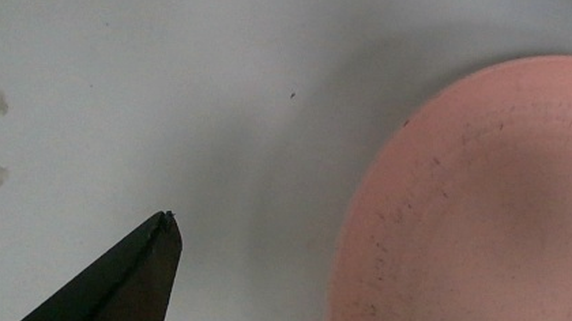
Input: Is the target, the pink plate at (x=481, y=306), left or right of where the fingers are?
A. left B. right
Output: B. right
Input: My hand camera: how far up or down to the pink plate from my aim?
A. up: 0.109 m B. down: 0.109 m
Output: B. down: 0.109 m
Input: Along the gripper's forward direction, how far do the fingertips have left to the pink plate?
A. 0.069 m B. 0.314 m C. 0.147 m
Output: A. 0.069 m
